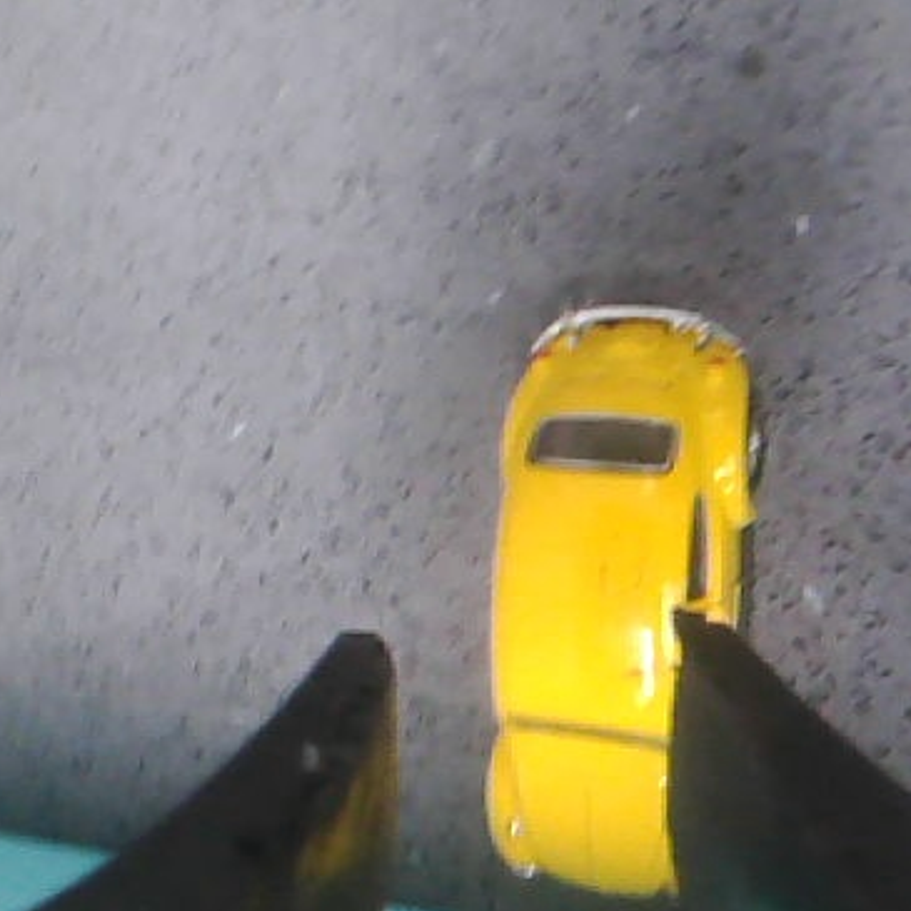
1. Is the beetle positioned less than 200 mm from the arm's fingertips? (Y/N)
Y
